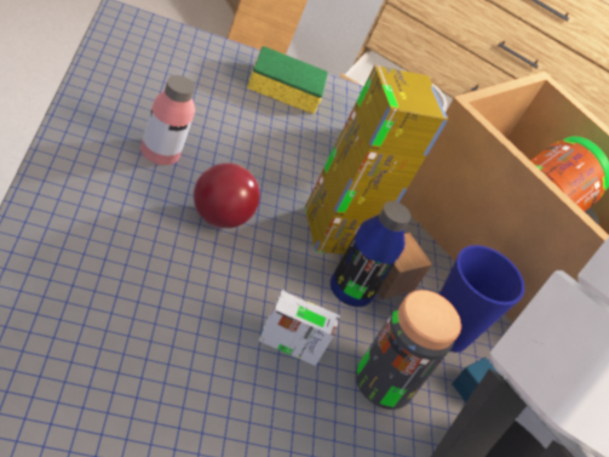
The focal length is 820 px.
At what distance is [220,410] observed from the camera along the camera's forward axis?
2.454 ft

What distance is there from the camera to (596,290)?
1.292 feet

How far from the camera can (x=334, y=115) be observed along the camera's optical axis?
43.96 inches

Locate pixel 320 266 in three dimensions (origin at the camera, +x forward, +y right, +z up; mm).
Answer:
(912, 18, -42)

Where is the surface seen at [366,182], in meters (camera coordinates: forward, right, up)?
(0.851, 0.065, 0.048)

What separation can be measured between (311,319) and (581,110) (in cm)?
47.8

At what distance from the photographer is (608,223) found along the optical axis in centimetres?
103.1

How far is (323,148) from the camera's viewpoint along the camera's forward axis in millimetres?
1059

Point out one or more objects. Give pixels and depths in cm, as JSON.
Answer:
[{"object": "bottle", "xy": [371, 256], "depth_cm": 83.3}, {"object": "ball", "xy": [227, 195], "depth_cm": 85.1}, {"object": "cup", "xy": [486, 280], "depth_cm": 88.7}, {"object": "box", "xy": [299, 327], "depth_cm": 78.6}]

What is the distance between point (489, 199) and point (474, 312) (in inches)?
6.29

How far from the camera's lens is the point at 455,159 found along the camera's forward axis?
3.112 feet

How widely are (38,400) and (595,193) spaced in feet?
2.065

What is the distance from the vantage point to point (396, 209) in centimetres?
82.3

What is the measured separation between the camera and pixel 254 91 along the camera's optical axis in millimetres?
1090

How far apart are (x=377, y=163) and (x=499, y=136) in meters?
0.164
